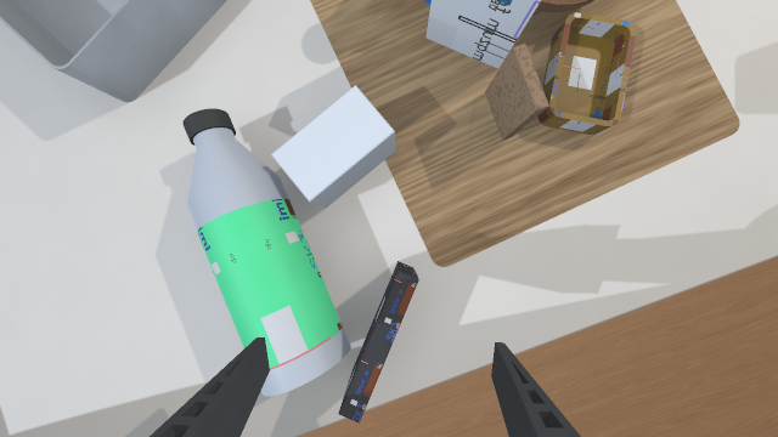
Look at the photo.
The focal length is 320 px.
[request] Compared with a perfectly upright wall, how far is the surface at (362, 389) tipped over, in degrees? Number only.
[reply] 90
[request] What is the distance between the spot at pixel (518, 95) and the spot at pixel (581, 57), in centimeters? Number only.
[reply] 9.3
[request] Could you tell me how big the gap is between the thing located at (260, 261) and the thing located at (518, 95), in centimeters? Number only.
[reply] 16.4
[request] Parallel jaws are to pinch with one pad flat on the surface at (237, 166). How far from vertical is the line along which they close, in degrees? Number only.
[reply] 44
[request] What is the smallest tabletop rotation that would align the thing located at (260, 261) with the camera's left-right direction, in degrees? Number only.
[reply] 67
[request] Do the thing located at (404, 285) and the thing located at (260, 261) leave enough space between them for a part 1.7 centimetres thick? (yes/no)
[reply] no
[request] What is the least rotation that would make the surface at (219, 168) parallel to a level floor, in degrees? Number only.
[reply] 29
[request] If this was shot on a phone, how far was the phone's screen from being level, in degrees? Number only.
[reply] 3
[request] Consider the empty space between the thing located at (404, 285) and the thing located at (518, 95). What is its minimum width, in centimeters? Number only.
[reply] 12.1
